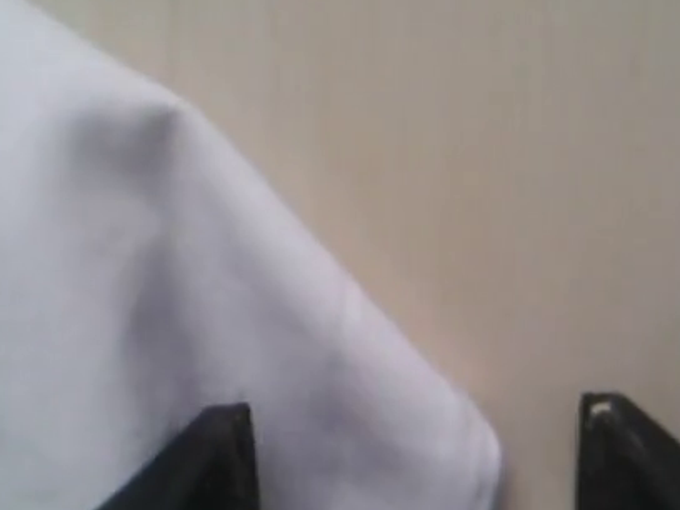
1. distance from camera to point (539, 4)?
100mm
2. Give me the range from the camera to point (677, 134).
101mm
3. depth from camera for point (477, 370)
122mm
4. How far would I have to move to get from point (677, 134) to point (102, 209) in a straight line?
82mm
